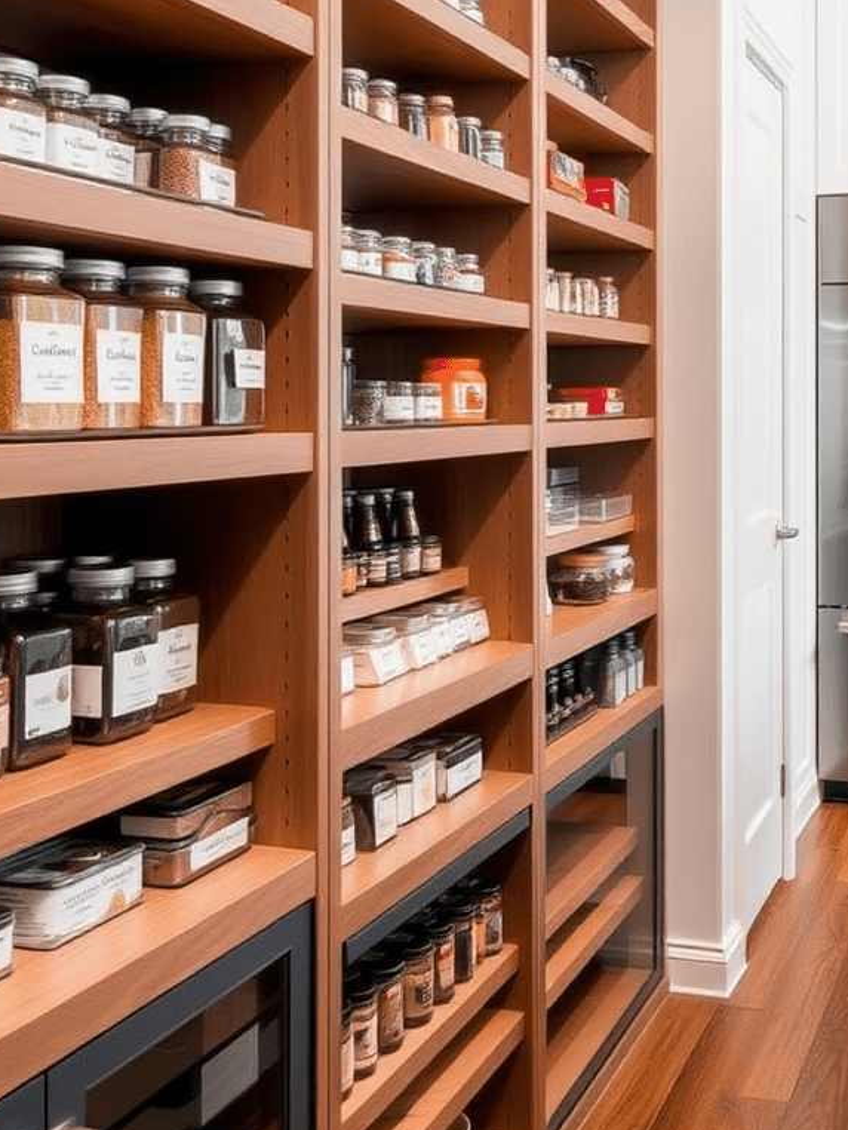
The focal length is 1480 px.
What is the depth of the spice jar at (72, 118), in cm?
136.7
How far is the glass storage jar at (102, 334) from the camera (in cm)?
140.0
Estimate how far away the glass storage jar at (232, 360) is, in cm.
160.3
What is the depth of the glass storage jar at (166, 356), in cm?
149.5
